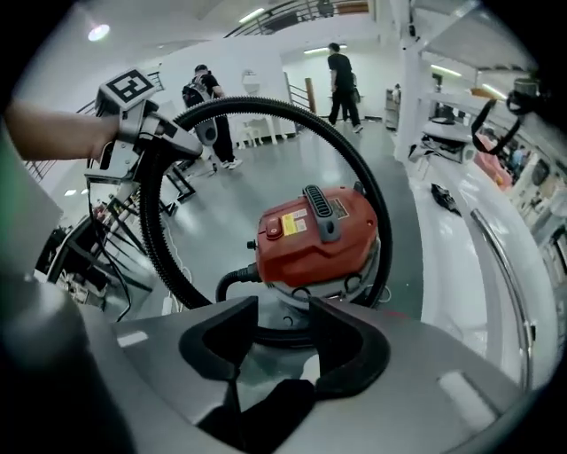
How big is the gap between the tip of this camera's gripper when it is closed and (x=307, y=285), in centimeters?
16.5

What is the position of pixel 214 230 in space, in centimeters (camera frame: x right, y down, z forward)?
(-55.9, -0.3, 101.9)

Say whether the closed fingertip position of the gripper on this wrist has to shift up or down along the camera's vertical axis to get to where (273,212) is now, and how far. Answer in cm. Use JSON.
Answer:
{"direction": "up", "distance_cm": 9.7}

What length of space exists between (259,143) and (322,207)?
3.216m

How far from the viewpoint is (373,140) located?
1.672 m

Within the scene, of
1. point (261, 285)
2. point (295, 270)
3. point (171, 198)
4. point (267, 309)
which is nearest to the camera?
point (295, 270)

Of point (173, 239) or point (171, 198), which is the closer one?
point (173, 239)

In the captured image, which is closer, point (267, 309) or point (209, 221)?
point (267, 309)

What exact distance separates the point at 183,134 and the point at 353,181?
1.198 metres

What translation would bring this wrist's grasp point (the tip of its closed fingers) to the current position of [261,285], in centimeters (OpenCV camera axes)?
(-10.4, 22.9, 54.2)

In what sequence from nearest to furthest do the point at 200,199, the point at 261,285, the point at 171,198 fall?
the point at 261,285, the point at 200,199, the point at 171,198

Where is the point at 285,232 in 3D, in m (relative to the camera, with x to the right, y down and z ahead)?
(0.004, 0.005, 0.267)

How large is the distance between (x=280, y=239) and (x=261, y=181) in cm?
126.8

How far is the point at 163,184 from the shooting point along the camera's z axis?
115.60 inches

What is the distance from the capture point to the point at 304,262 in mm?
236

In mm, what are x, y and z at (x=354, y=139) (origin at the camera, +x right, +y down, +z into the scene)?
(1163, -1488, 1798)

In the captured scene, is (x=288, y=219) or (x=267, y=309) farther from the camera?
(x=267, y=309)

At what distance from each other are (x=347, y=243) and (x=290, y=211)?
144 millimetres

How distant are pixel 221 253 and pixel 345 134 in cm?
282.6

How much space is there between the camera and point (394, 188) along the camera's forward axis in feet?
2.841

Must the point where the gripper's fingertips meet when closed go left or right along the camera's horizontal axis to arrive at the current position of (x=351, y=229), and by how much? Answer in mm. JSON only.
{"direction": "right", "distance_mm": 126}

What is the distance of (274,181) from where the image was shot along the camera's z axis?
1322 millimetres

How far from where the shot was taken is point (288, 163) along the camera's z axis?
61.55 inches

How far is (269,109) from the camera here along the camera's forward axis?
170mm

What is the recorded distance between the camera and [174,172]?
4.519 ft

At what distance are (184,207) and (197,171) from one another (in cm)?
163.9

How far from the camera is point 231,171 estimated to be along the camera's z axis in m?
1.846
